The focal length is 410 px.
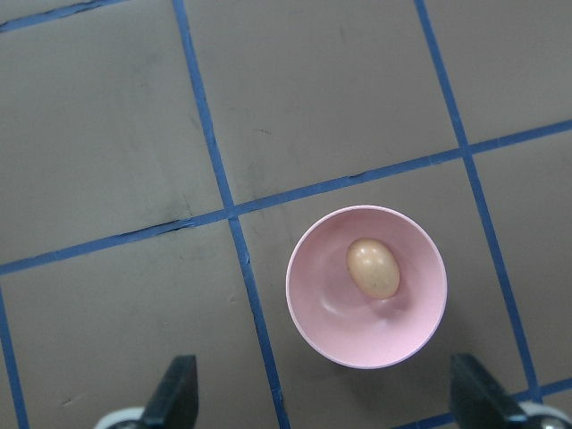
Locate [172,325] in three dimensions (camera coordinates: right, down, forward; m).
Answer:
(-0.114, 0.108, 0.399)

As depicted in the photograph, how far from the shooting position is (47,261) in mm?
404

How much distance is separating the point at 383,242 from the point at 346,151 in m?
0.098

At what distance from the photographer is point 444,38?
0.423 m

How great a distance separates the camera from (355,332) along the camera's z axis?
0.381 meters

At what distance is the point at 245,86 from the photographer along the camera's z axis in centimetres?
41.8

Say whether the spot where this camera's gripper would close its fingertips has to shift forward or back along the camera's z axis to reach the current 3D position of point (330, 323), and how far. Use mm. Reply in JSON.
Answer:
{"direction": "forward", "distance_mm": 220}

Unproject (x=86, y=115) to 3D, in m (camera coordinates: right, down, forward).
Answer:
(-0.205, -0.099, 0.415)

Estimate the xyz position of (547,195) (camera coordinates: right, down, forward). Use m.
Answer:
(0.256, -0.018, 0.410)

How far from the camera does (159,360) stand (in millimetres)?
396

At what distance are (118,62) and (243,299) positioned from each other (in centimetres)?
27.2

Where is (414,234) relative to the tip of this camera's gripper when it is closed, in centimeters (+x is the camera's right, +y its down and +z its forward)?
(9.6, -4.0, 19.9)

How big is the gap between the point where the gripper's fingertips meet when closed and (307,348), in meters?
0.248

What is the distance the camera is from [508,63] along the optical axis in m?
0.421

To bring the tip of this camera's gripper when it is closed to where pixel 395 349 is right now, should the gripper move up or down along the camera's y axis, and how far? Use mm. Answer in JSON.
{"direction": "down", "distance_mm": 57}

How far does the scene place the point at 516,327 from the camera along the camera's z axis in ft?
1.312

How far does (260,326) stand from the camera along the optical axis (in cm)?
39.9

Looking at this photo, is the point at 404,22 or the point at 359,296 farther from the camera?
the point at 404,22

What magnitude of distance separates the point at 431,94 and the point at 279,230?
206 millimetres

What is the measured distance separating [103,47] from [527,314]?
50.0 cm

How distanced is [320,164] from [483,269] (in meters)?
0.191

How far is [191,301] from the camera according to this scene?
1.315 feet

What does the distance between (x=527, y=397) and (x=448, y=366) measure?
0.081 meters
